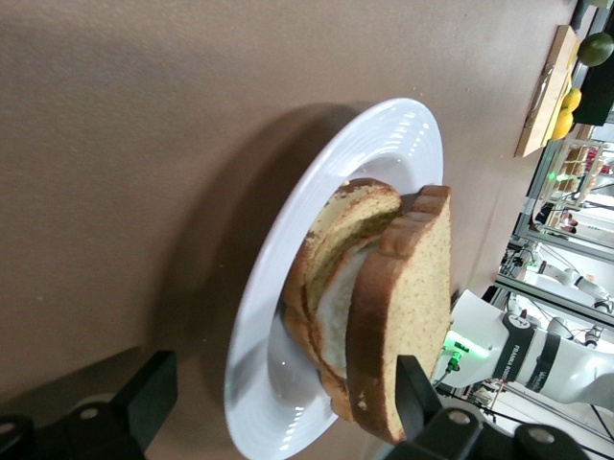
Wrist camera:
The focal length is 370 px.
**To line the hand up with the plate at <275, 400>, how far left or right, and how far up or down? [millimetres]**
left by 8, then down by 29

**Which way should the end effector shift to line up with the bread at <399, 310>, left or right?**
right

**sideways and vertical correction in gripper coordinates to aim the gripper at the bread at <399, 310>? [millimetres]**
right by 53, then up by 24

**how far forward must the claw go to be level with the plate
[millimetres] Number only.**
31

